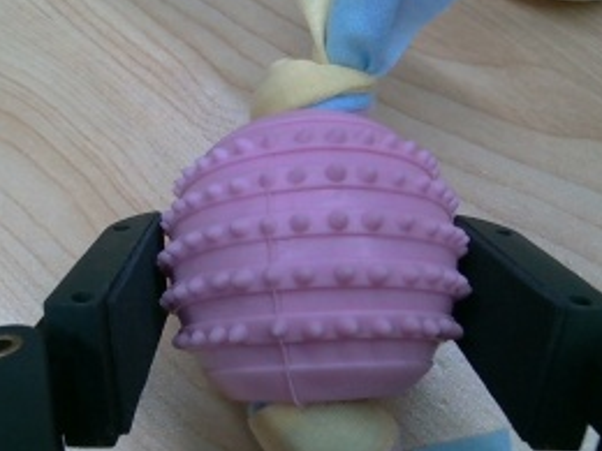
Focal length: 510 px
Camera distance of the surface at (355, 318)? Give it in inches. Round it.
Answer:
Approx. 3 inches.
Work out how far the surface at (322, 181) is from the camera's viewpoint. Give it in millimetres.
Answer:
Approx. 72 millimetres.
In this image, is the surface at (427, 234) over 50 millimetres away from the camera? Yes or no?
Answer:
Yes.
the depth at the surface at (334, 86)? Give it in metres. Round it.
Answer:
Approx. 0.09 metres.
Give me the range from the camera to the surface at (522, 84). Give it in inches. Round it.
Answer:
Approx. 6 inches.
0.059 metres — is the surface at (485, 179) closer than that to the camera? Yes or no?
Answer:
No.
